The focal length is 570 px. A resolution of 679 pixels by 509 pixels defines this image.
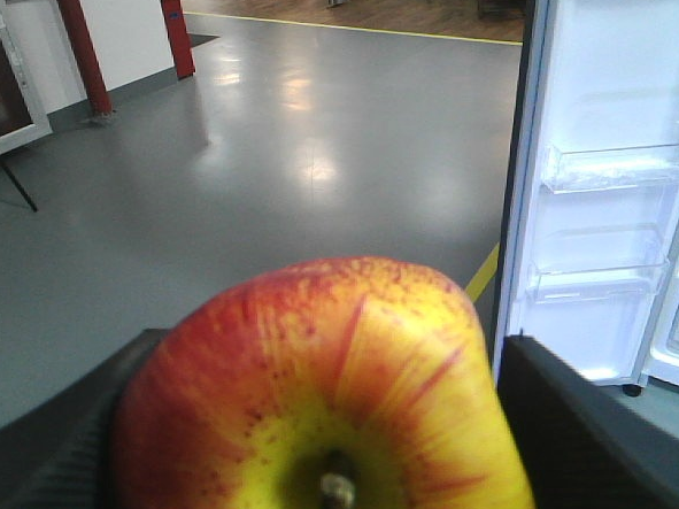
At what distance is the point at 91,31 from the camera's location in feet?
10.920

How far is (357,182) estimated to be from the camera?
2.666m

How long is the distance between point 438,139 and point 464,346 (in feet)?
9.862

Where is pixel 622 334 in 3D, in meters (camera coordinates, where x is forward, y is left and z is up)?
(1.414, -0.695, -0.197)

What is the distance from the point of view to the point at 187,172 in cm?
287.3

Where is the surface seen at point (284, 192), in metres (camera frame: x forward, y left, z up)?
(2.632, 0.258, 0.289)

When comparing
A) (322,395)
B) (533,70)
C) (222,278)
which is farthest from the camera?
(222,278)

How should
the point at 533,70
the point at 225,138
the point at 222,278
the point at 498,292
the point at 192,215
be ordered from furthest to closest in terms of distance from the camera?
the point at 225,138 > the point at 192,215 > the point at 222,278 > the point at 498,292 > the point at 533,70

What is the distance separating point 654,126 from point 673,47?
15.1 centimetres

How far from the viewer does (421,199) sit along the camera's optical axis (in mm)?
2487

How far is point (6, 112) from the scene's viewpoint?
9.698 feet

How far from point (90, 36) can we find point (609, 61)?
10.156 feet

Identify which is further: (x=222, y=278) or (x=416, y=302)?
(x=222, y=278)

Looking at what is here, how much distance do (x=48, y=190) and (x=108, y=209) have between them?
0.446 meters

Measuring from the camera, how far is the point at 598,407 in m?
0.086

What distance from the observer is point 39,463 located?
72 millimetres

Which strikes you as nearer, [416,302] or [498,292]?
[416,302]

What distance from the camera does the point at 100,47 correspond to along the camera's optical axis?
3407mm

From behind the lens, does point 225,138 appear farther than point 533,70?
Yes

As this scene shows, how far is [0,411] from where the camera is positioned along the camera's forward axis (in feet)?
5.463

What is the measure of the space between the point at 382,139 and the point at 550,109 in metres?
2.030

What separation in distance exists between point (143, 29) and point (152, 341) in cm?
405.3

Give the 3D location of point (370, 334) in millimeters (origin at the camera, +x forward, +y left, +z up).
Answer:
(84, -5, -12)
